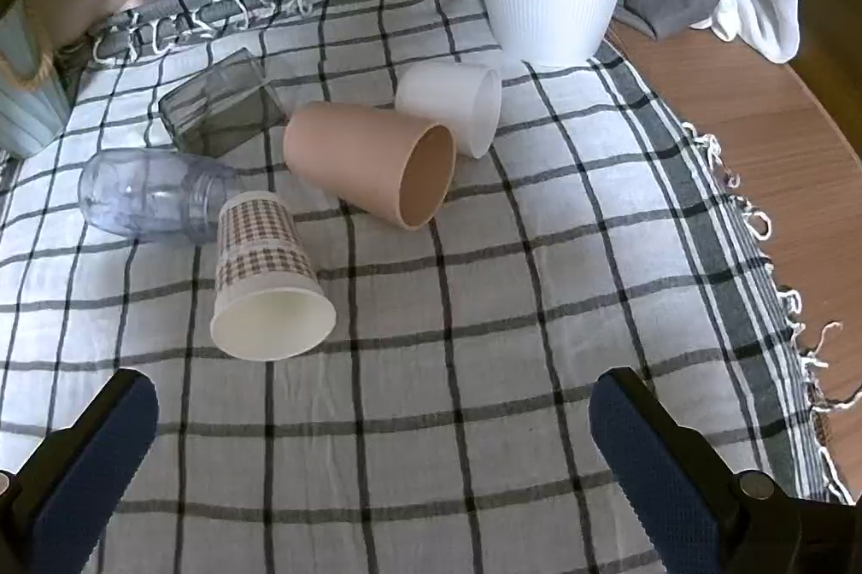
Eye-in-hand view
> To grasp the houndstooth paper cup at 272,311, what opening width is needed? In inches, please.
2.3 in or so.
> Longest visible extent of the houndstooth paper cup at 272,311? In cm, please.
close to 10.3 cm
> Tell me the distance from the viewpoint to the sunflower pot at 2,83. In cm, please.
Its depth is about 41.7 cm.
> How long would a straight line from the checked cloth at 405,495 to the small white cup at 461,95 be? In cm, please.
Best guess: 25.7 cm.
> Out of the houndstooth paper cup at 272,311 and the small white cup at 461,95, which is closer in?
The houndstooth paper cup is in front.
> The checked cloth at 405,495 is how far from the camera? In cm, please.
The checked cloth at 405,495 sits about 26.6 cm away.
